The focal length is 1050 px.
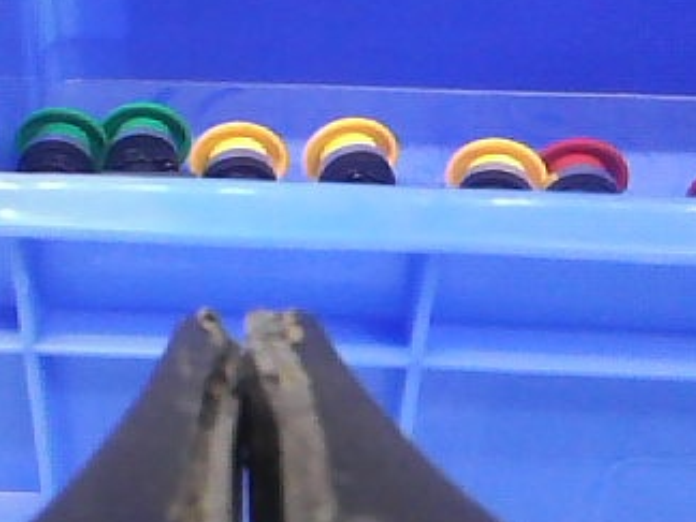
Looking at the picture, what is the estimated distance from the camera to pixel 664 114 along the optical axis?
495 millimetres

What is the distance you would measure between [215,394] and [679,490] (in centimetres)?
14.6

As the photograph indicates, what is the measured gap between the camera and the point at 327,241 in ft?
0.546

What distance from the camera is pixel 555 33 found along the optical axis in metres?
0.480

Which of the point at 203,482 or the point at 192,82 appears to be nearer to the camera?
the point at 203,482

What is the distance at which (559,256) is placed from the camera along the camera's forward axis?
170 millimetres

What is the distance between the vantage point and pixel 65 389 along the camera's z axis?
194 millimetres

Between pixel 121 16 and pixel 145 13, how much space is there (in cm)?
1.1

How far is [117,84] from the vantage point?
1.558 ft

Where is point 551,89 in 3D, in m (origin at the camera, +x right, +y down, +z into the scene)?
(0.094, -0.080, 0.498)

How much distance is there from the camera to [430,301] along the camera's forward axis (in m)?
0.182

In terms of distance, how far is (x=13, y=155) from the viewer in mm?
403

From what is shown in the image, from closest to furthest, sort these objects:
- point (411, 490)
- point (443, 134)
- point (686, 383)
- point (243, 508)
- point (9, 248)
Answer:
point (411, 490), point (243, 508), point (9, 248), point (686, 383), point (443, 134)

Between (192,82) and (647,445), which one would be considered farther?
(192,82)

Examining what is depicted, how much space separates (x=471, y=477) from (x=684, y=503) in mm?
43

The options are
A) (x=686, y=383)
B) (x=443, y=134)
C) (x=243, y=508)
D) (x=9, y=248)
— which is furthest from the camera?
(x=443, y=134)

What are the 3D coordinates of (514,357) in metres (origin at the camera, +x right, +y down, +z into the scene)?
(0.028, 0.016, 0.189)

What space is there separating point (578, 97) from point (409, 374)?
1.108 feet

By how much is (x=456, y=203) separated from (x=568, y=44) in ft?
1.097

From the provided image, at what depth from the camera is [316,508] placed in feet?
0.259

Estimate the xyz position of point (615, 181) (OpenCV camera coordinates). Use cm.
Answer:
(10.0, -3.1, 41.0)

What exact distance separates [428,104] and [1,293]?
0.331 metres

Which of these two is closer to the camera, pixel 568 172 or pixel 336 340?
pixel 336 340
